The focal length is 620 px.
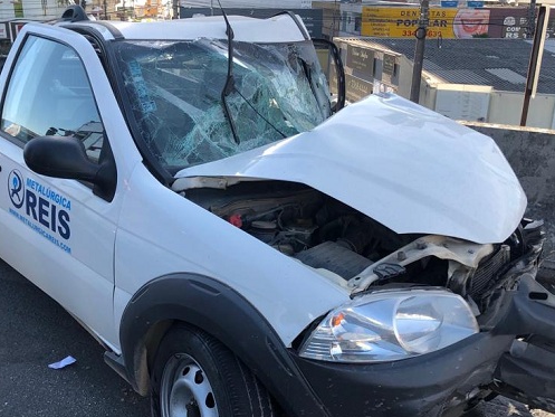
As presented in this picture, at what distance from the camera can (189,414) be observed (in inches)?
101

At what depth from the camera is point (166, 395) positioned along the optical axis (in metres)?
2.67

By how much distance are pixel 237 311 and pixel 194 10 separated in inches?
2900

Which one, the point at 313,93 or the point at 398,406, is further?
the point at 313,93

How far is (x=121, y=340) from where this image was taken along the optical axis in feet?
9.11

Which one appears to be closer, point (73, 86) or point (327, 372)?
point (327, 372)

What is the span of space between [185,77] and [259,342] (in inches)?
63.9

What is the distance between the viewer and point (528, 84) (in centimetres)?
689

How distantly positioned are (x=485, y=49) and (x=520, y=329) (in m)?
43.3

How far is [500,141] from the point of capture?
531 cm

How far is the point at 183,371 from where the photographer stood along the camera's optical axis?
2574 mm

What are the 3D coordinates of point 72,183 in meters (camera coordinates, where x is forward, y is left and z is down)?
(3.07, 1.01, -0.12)

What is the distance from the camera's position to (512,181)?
119 inches

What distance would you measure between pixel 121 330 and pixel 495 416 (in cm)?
202

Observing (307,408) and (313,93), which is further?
(313,93)

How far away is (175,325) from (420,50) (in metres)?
23.1

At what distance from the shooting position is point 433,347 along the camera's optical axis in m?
2.15

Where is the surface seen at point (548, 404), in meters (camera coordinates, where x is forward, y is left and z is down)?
(2.21, -0.97, 0.70)

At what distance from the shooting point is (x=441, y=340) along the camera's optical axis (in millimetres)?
2170

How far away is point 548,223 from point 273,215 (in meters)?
3.33

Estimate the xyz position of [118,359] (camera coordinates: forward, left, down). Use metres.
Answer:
(2.91, 0.75, 0.71)

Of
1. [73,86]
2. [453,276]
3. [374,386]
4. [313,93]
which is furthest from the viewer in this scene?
[313,93]

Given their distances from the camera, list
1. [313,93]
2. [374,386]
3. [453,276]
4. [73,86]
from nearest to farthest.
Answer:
[374,386] < [453,276] < [73,86] < [313,93]
